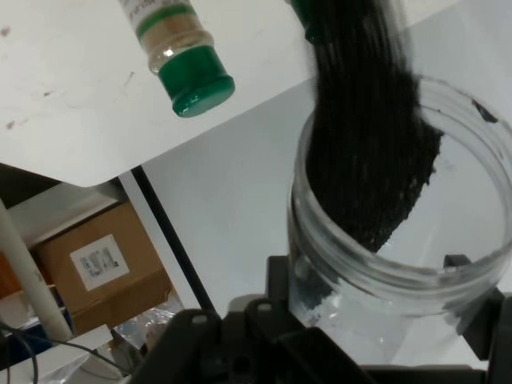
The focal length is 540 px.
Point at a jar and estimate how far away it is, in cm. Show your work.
Position in the image: (173, 38)
Endpoints: (148, 62), (208, 33)
Apparent size = sqrt((208 - 148)^2 + (62 - 33)^2) = 67 px
True size: about 3.5 cm
Distance = focal length * true size / apparent size = 540 * 3.5 / 67 = 28.2 cm
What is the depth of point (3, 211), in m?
1.005
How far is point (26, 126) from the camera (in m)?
0.453
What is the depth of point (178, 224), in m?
1.033
